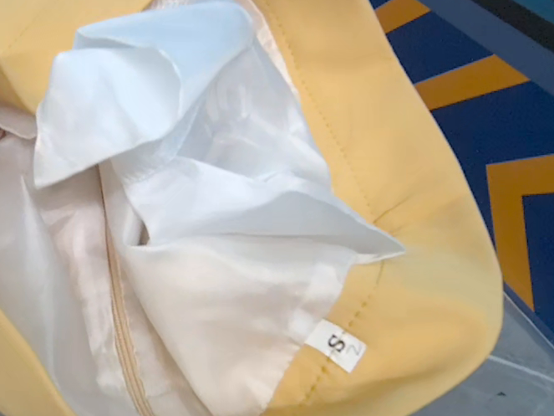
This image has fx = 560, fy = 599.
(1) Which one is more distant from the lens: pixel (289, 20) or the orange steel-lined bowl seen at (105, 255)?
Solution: There isn't an orange steel-lined bowl in this view.
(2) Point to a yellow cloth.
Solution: (429, 268)
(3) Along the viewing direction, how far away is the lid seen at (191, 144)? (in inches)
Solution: I'd need a view that shows the lid, and this one doesn't.
